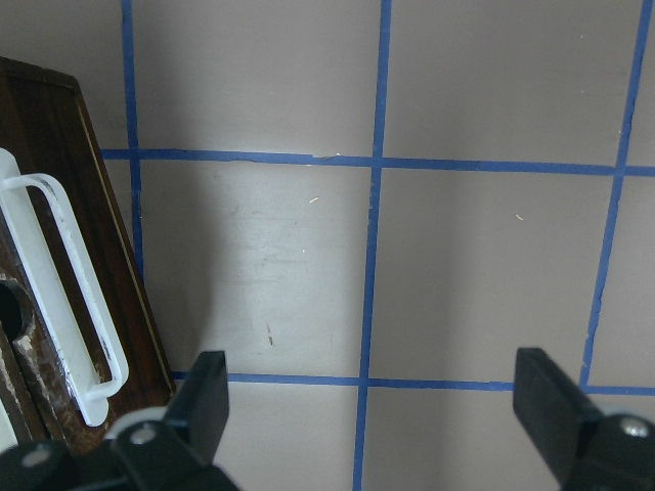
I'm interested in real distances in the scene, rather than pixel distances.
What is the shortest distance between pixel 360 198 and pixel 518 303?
0.20 m

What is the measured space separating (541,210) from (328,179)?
0.21m

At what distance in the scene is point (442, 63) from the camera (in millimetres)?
444

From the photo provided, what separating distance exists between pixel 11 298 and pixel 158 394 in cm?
20.3

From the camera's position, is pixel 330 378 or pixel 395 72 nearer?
pixel 395 72

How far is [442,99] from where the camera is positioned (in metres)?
0.45

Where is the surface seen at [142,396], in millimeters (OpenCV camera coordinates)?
(-179, 142, 444)

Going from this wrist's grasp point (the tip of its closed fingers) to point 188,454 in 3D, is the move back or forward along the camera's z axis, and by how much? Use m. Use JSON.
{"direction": "back", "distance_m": 0.066}

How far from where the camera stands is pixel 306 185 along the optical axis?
0.47 meters

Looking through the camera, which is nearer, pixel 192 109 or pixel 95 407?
pixel 95 407

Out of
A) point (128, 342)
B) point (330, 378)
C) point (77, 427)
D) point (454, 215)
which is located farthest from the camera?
point (330, 378)

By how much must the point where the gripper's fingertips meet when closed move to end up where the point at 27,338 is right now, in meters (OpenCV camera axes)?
(-0.208, 0.022, 0.145)

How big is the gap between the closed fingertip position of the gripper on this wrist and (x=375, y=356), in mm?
359

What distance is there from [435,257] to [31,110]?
1.233 feet

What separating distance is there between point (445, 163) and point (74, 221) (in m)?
0.32

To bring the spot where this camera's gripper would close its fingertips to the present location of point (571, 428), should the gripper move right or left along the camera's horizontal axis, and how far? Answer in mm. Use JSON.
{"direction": "right", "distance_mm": 43}

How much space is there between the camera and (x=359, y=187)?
47.0 cm

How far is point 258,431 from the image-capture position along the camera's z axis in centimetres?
52.8

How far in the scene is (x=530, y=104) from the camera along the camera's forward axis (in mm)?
452

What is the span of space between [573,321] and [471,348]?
0.359 ft

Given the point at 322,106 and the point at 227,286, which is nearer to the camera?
the point at 322,106

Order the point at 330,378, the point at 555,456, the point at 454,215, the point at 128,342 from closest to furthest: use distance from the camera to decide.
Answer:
the point at 555,456
the point at 128,342
the point at 454,215
the point at 330,378

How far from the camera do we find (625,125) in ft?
1.50

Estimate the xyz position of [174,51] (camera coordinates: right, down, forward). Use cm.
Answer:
(-14.9, -17.8, 44.3)

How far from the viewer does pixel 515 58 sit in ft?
1.45

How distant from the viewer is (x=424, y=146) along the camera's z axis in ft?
1.51

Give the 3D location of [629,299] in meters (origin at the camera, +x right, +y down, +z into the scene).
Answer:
(0.305, 0.057, 0.494)
